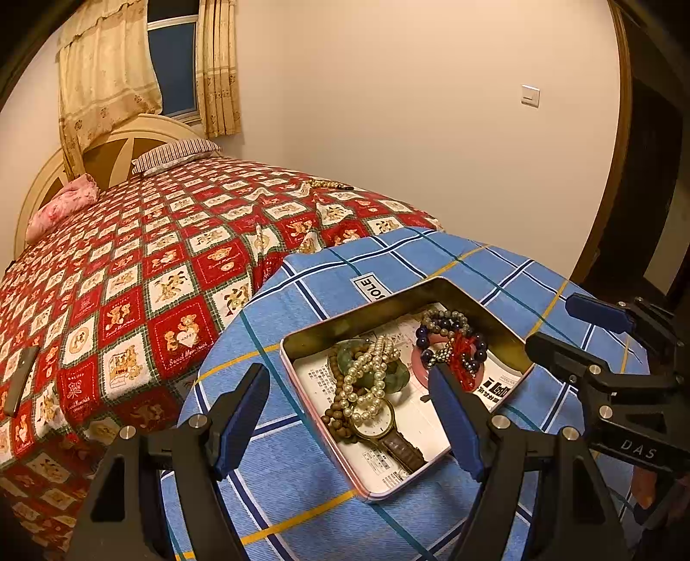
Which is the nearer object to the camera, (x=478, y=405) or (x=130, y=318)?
(x=478, y=405)

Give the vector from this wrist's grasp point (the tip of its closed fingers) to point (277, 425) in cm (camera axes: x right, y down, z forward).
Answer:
(-5.8, 7.2, 6.7)

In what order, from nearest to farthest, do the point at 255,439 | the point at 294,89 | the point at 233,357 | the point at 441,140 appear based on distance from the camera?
the point at 255,439, the point at 233,357, the point at 441,140, the point at 294,89

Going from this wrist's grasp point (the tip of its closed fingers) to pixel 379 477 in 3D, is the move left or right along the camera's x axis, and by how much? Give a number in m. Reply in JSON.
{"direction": "right", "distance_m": 0.025}

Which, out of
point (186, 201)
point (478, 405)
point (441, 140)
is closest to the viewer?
point (478, 405)

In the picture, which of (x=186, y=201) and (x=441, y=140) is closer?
(x=186, y=201)

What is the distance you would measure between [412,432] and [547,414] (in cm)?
15.1

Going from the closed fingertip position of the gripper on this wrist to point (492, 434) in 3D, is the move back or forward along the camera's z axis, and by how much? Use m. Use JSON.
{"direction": "back", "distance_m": 0.064}

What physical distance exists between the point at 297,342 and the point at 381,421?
0.101 m

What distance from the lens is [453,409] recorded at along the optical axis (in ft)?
0.286

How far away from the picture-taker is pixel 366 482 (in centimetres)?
16.5

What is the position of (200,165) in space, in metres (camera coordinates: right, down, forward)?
(-0.837, -0.753, 1.208)

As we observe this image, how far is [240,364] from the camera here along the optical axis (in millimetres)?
239

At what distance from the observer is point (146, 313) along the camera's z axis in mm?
297

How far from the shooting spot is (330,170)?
185.9 centimetres

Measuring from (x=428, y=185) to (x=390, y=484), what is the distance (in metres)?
1.487

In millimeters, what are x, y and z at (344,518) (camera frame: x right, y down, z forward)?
(-2, 159, 141)

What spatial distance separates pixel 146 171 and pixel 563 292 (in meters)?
1.966

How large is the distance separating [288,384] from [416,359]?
0.124 metres

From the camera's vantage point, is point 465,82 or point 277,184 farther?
point 465,82

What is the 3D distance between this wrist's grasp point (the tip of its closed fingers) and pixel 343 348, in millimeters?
97

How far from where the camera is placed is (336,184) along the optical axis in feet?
2.373

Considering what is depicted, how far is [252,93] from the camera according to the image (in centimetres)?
166.2

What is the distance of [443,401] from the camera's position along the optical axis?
0.317ft

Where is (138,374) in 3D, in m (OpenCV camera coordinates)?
(-0.254, 0.094, 0.239)

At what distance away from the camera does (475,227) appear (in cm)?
127.4

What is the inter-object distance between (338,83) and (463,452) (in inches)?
78.15
